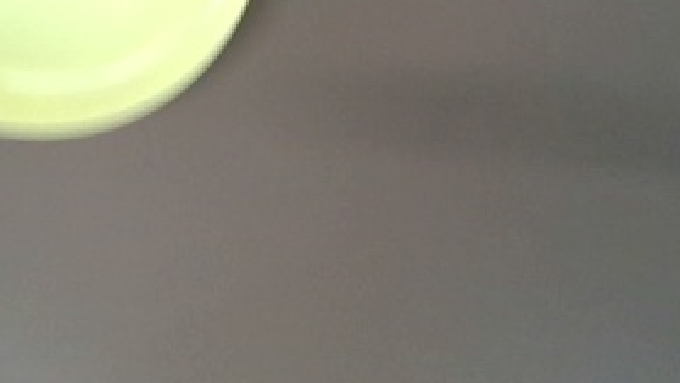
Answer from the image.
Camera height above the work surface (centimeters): 34.5
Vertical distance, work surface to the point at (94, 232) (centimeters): 0.0
